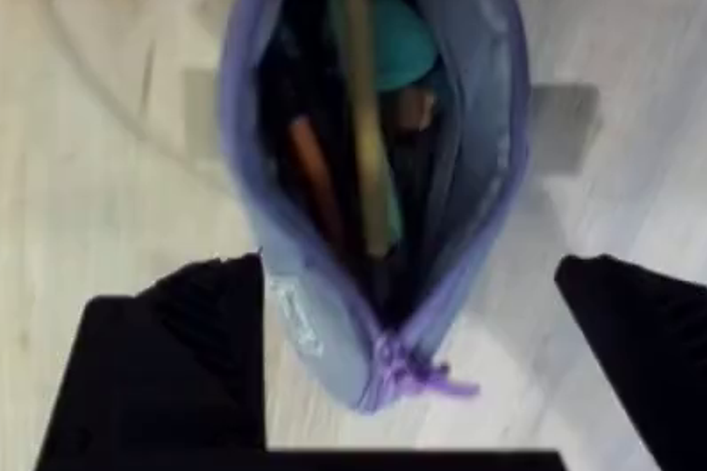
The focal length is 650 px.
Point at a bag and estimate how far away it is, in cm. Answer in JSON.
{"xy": [366, 340], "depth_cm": 25.4}
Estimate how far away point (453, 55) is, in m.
0.241
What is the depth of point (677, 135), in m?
0.298
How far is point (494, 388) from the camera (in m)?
0.364
